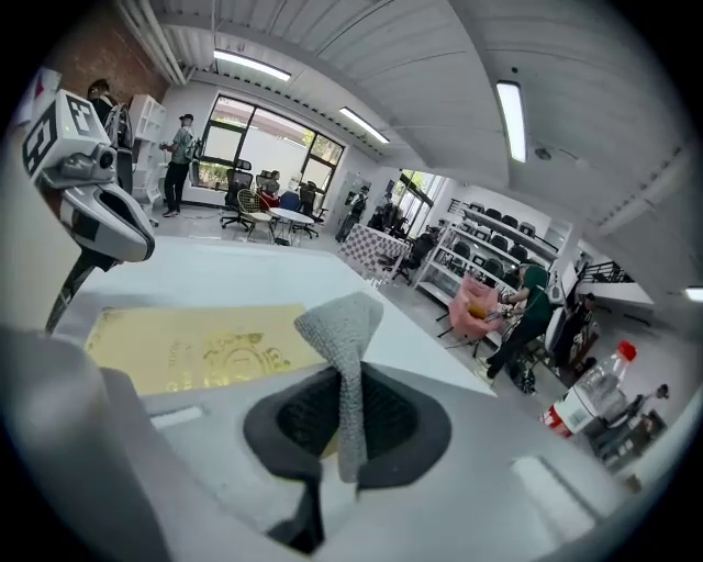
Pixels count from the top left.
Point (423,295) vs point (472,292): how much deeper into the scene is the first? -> 3.6 feet
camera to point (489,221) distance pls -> 7.9 feet
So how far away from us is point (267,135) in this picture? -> 10.0 feet
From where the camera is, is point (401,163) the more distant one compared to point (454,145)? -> yep
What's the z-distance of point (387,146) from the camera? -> 12.5 feet
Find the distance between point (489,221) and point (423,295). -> 6.3 feet
